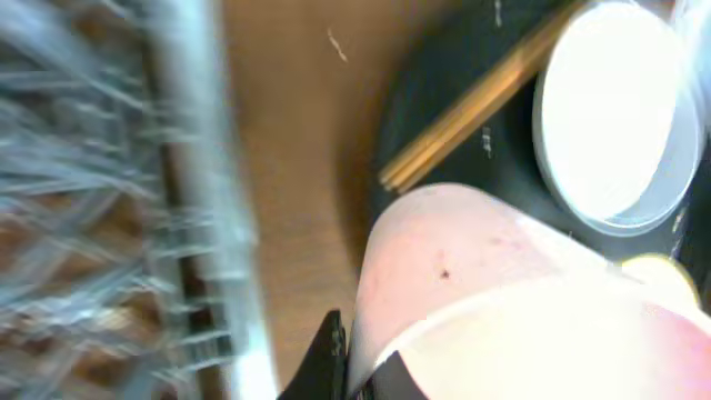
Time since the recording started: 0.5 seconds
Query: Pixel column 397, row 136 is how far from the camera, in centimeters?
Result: Pixel column 397, row 136 is at a depth of 23.7 centimeters.
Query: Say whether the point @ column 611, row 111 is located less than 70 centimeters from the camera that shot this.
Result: Yes
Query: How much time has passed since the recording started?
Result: 0.5 seconds have passed since the recording started.
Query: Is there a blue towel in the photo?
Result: No, there is no blue towel in view.
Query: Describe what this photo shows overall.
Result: This is a blurry close-up view of a brown surface with a grey rack-like object on the left. On the right are a dark tray or mat, a white rounded dish, a light brown stick-shaped item and a large pale pink curved object. Dark gripper tips show at the bottom edge.
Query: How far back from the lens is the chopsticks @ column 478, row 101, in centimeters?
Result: The chopsticks @ column 478, row 101 lie at roughly 25.5 centimeters from the camera.
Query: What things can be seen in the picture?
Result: A grey rack-like object, a brown surface, a dark tray or mat, a light brown stick-shaped item, a white dish, a pale pink curved object and dark gripper tips.
